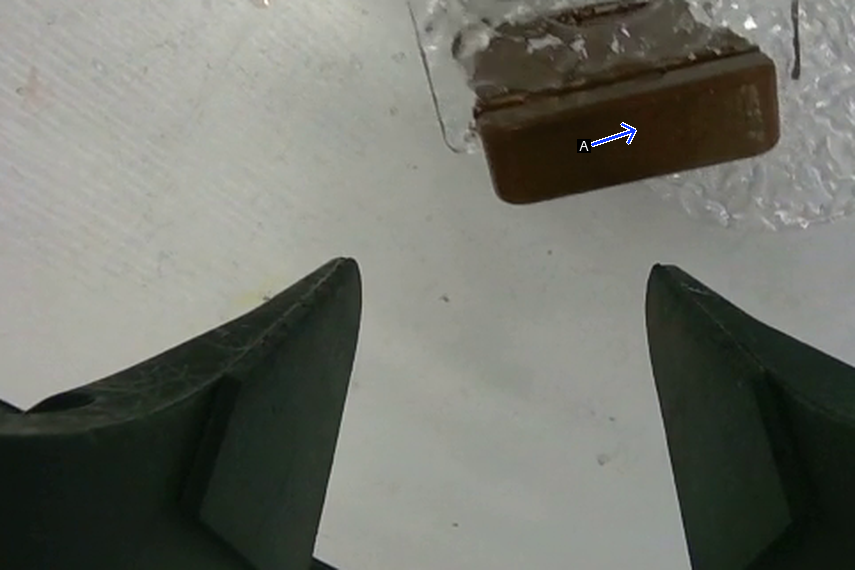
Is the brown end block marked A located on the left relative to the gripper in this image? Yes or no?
No.
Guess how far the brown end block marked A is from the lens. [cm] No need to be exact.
Approx. 13 centimeters.
